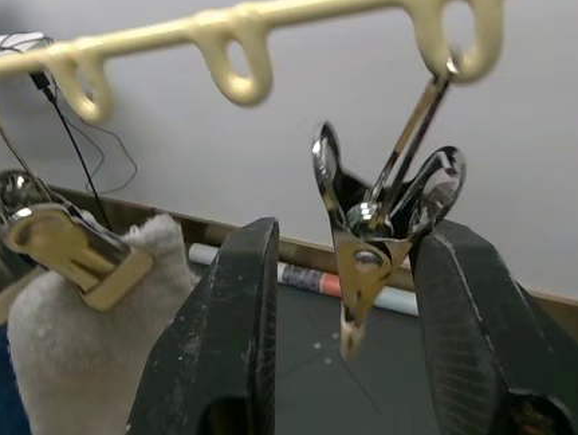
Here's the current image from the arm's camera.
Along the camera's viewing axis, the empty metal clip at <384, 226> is 10.0 cm out.
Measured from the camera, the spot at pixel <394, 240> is 9.8 cm away.
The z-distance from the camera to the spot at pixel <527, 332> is 6.7 cm.
